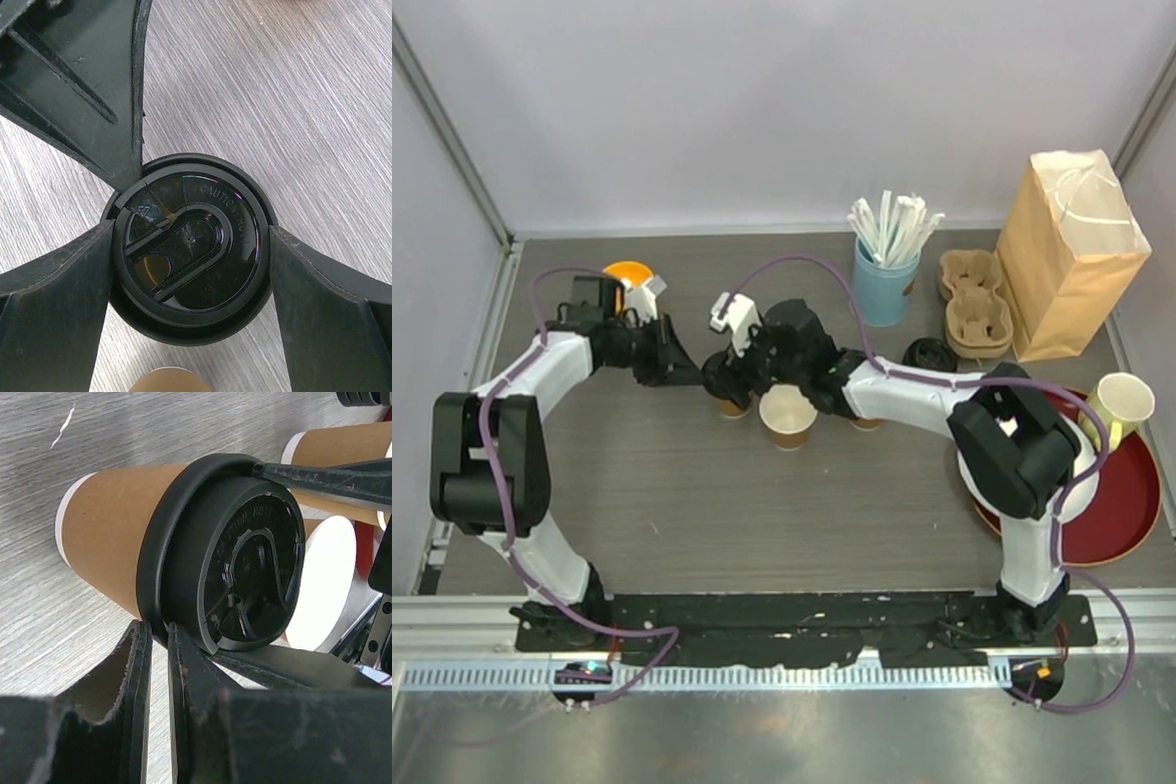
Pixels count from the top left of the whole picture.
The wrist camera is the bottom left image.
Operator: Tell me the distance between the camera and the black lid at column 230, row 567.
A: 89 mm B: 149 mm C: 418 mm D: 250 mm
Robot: B
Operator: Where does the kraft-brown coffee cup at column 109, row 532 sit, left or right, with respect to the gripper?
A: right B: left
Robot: B
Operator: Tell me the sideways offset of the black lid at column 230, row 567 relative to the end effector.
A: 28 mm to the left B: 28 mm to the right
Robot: B
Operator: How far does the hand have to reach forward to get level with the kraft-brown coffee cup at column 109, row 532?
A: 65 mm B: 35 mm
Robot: B
